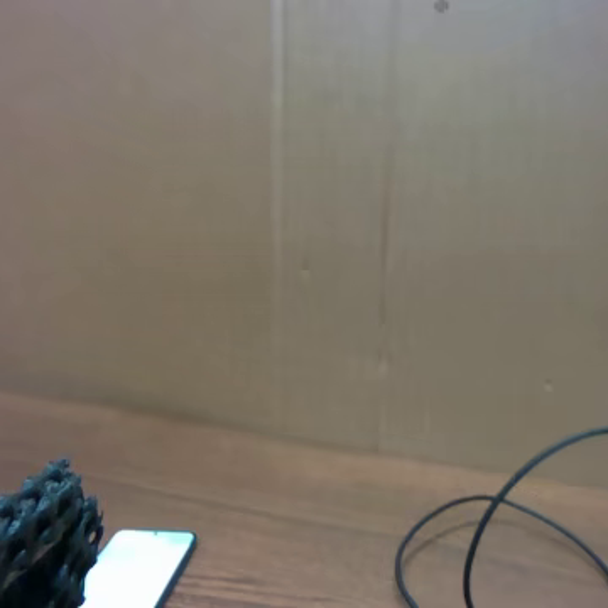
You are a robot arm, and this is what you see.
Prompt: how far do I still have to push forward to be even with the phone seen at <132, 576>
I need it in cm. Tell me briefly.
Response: Something like 23.3cm.

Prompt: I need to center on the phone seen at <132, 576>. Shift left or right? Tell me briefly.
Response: Looks like left.

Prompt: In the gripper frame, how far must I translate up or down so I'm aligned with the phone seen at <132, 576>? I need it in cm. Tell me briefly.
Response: You need 31.2cm down.

